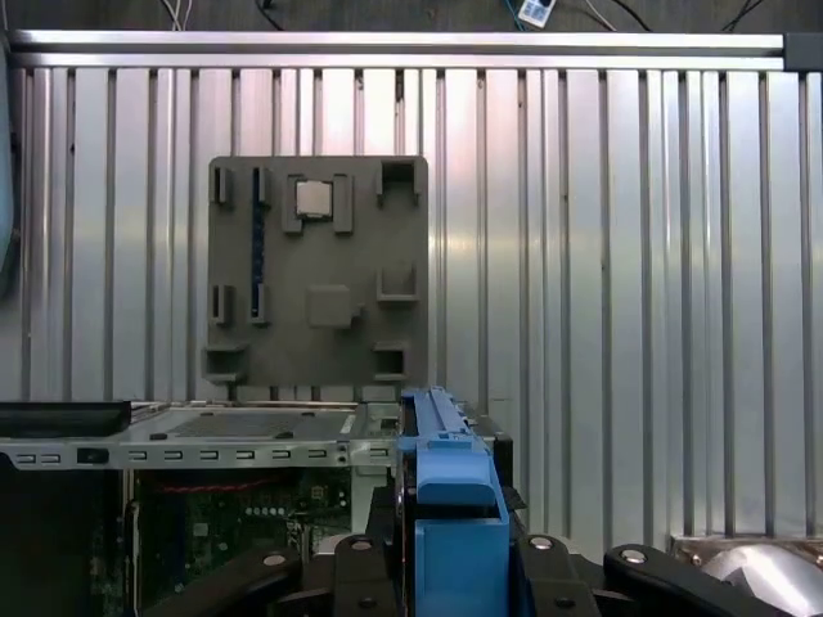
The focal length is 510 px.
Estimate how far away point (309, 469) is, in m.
0.465
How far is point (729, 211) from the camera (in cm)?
49.7
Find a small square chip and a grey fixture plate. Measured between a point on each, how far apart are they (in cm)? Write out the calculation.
Small square chip: pixel (313, 196), depth ~ 47.4 cm
Grey fixture plate: pixel (323, 270), depth ~ 48.1 cm
Offset across the image ~ 6.9 cm
Depth offset = 48.1 - 47.4 = 0.7 cm
Straight-line distance = sqrt(offset across the image**2 + depth offset**2) = sqrt(6.9**2 + 0.7**2) = 6.9 cm
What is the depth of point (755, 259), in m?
0.496
